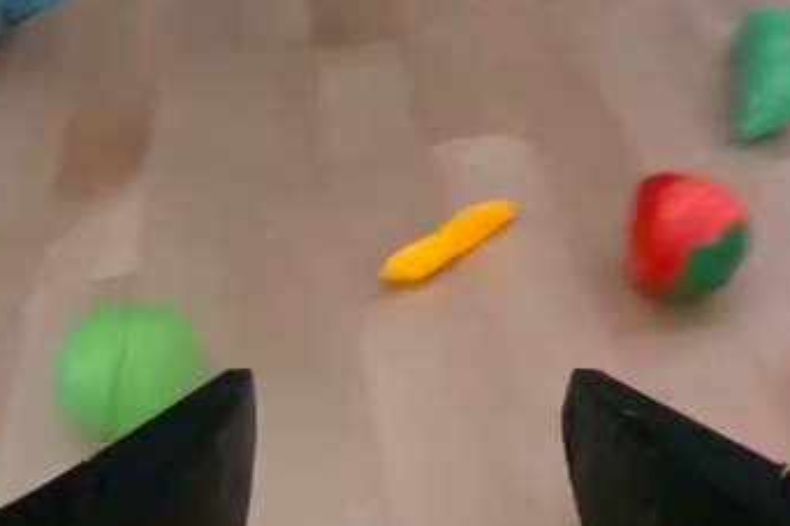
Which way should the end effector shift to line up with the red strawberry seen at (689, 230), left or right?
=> Right
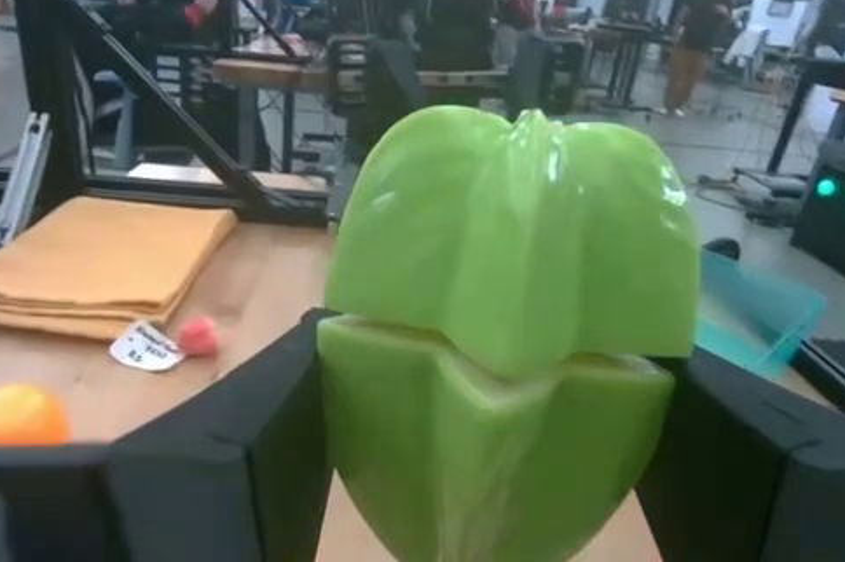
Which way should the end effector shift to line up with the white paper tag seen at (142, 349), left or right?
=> Left
